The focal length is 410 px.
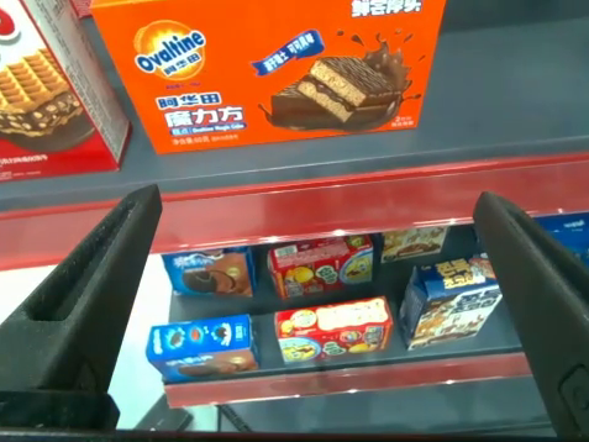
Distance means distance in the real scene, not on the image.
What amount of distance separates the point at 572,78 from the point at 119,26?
1.029ft

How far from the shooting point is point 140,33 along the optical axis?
0.20m

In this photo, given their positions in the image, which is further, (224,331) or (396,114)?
(224,331)

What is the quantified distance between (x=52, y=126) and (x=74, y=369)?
0.651ft

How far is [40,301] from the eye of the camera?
8.1 cm

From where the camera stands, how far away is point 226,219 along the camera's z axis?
0.852ft

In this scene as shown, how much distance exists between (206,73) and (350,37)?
79mm

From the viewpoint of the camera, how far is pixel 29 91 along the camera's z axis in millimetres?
211

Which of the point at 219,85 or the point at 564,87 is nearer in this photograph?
the point at 219,85

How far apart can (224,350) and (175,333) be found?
0.229ft

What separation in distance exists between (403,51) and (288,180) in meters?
0.10

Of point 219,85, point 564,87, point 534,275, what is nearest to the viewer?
point 534,275

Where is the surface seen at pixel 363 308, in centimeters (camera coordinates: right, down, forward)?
(9.0, 11.4, 53.7)

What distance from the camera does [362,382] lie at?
0.59 metres

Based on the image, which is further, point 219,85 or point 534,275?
point 219,85

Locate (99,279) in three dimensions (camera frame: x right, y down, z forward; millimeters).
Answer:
(-42, 13, 87)

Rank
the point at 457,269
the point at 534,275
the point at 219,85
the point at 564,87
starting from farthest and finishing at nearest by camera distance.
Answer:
the point at 457,269
the point at 564,87
the point at 219,85
the point at 534,275

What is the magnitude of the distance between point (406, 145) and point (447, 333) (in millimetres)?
375

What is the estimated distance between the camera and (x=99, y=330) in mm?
87

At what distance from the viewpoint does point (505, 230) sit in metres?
0.11

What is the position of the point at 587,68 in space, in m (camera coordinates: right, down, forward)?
(0.223, -0.116, 0.318)

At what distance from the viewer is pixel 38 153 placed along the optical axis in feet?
0.80

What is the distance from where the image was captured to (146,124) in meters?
0.25
